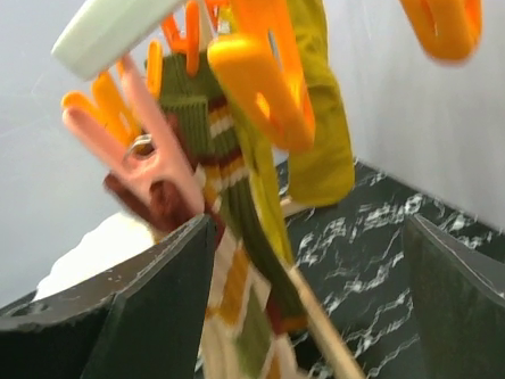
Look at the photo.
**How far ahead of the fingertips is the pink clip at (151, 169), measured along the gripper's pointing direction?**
Around 19 millimeters to go.

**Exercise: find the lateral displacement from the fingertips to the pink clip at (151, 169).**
Roughly 53 millimeters to the left.

